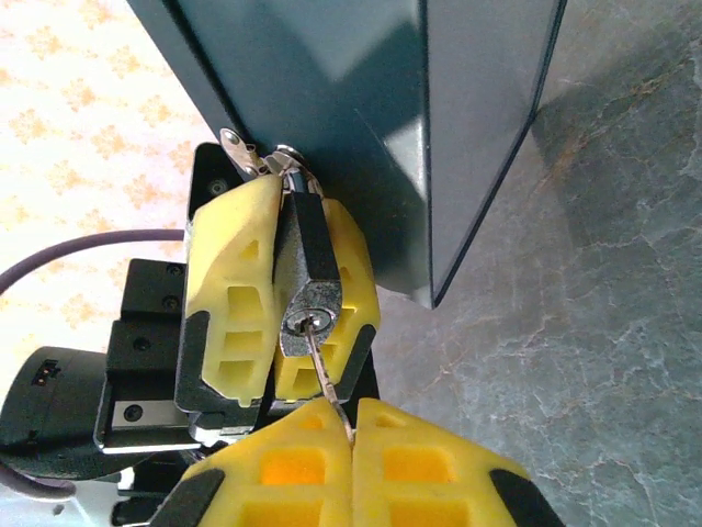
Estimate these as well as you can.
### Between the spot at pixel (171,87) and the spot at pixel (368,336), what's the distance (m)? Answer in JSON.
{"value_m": 0.768}

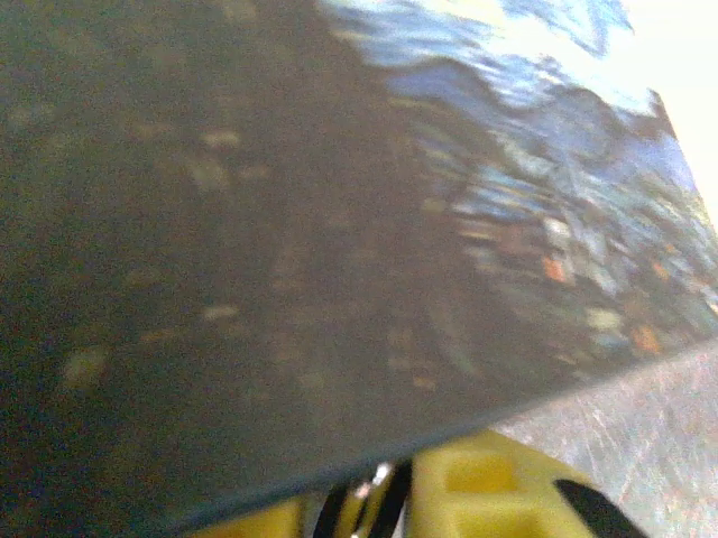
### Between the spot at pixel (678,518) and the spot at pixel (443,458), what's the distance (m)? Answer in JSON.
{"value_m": 0.217}

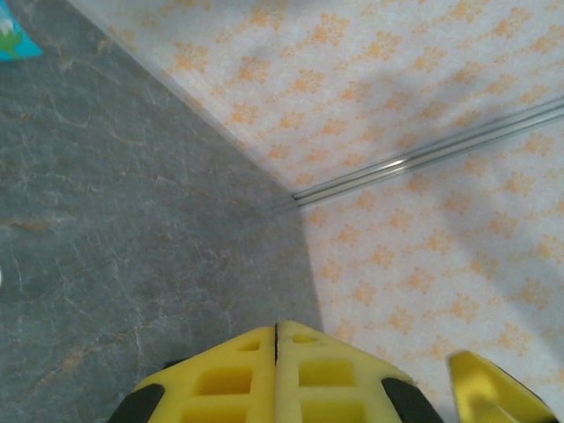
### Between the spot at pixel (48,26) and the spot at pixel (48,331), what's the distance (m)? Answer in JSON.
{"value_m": 0.270}

